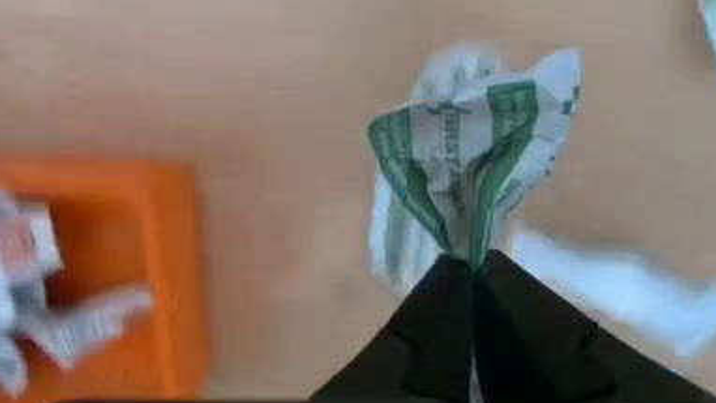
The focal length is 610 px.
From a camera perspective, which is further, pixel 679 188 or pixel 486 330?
pixel 679 188

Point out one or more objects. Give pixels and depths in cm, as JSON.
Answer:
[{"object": "orange tray", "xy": [164, 270], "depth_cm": 19.0}]

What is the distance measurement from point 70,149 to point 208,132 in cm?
5.8

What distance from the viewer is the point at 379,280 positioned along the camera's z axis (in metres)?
0.234

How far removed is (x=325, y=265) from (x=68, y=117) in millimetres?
112

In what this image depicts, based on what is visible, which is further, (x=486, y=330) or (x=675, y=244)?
(x=675, y=244)

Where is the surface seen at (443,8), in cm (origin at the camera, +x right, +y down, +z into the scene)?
(2.8, -6.3, 19.1)

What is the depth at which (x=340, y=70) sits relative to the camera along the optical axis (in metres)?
0.207

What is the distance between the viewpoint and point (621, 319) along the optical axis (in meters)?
0.222

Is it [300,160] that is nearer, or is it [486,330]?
[486,330]

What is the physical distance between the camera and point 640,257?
21.2cm

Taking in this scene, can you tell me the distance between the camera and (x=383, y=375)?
62 mm

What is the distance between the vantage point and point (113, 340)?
0.246 m

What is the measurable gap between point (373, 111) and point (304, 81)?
1.03 inches

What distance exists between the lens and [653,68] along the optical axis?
0.605 feet

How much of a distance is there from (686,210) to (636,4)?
0.073m

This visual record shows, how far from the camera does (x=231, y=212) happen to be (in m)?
0.235

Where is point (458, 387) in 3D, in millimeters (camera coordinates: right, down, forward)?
(10, 18, 61)
